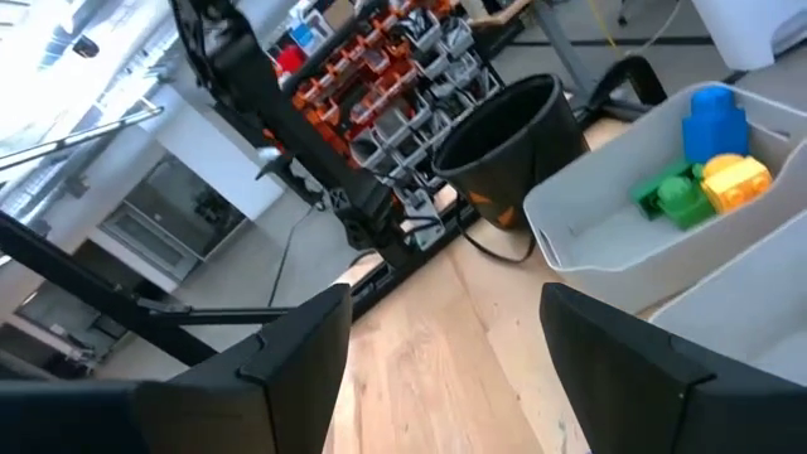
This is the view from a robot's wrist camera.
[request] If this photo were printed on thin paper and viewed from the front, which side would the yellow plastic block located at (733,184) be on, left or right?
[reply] right
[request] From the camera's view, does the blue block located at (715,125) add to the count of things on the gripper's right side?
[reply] yes
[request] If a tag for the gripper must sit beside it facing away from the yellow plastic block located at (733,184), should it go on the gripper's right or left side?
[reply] left
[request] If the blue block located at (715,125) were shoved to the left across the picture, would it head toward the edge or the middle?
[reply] the middle
